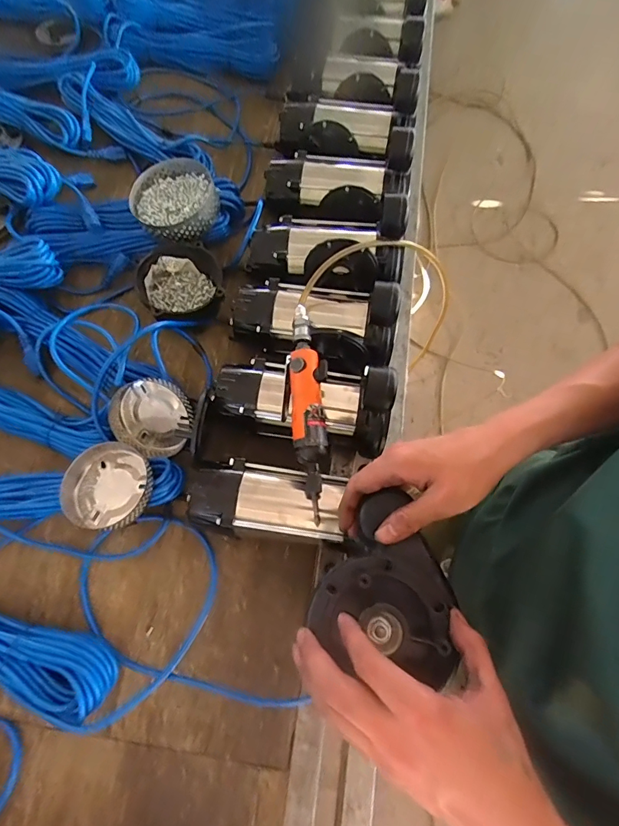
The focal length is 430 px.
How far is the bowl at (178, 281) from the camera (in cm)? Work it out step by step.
Edges: (136, 280), (222, 280)
Actual size across the line of sight ≈ 13.4 cm
Size in the image = 222 - 136 = 86 px
Distance from the camera = focal length * actual size / size in the image = 430 * 13.4 / 86 = 67.0 cm
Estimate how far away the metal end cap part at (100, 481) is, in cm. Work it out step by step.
Edges: (60, 486), (152, 486)
Actual size across the line of sight ≈ 11.6 cm
Size in the image = 152 - 60 = 92 px
Distance from the camera = focal length * actual size / size in the image = 430 * 11.6 / 92 = 54.2 cm
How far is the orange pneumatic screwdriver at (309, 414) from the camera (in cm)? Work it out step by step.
Edges: (305, 307), (313, 518)
Actual size across the line of sight ≈ 26.5 cm
Size in the image = sqrt((313 - 305)^2 + (518 - 307)^2) = 211 px
Distance from the camera = focal length * actual size / size in the image = 430 * 26.5 / 211 = 54.0 cm
